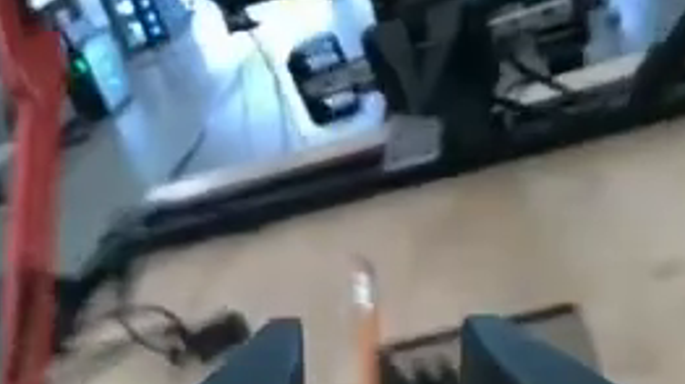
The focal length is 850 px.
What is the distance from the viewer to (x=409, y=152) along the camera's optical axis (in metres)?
0.76

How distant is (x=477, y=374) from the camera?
98 mm

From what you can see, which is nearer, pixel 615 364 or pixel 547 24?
pixel 615 364

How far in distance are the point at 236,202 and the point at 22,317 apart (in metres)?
0.36

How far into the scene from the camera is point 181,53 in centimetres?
512.1

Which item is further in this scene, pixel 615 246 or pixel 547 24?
pixel 615 246

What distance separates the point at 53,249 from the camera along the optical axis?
0.48 metres

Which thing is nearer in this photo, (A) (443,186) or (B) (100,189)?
(A) (443,186)

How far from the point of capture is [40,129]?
49.6cm

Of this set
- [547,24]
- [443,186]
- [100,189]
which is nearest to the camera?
[547,24]

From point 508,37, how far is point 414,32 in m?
0.06

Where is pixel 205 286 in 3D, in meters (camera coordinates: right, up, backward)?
(-0.117, -0.079, -0.710)

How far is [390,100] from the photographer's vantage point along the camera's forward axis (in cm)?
51.1

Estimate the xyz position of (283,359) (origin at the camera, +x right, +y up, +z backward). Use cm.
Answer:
(-0.6, -1.8, -9.1)

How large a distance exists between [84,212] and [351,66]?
3.31 m

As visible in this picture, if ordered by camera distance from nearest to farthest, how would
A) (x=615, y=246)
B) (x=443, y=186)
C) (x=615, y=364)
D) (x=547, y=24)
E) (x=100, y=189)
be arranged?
(x=615, y=364)
(x=547, y=24)
(x=615, y=246)
(x=443, y=186)
(x=100, y=189)

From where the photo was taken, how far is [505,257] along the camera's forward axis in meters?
0.59

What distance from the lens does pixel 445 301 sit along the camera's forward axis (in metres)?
0.57

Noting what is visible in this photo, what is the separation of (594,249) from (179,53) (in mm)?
4809

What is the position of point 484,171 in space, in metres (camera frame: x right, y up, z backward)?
(0.120, 0.018, -0.731)

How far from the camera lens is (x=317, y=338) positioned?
0.58m

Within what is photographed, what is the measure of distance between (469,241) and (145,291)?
11.45 inches
